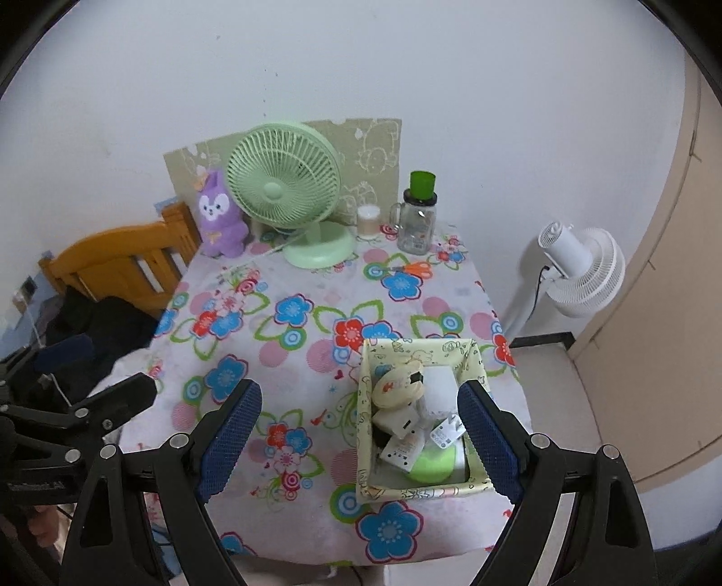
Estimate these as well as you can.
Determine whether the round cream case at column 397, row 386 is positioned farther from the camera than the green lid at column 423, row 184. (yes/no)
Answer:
No
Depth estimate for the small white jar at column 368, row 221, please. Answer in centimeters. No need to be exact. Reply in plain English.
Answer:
Along the camera's viewing axis, the small white jar at column 368, row 221 is 62 centimeters out.
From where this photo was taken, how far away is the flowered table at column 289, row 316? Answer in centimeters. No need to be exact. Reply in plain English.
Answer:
The flowered table at column 289, row 316 has a depth from the camera of 51 centimeters.
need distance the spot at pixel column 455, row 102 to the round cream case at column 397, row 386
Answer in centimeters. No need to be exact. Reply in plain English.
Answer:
In the real scene, the spot at pixel column 455, row 102 and the round cream case at column 397, row 386 are separated by 60 centimeters, point to point.
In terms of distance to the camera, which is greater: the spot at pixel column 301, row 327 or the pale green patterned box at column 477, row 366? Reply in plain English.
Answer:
When the spot at pixel column 301, row 327 and the pale green patterned box at column 477, row 366 are compared by camera distance, the farther is the spot at pixel column 301, row 327.
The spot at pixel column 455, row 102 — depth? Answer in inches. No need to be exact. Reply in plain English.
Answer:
The spot at pixel column 455, row 102 is at a depth of 18 inches.
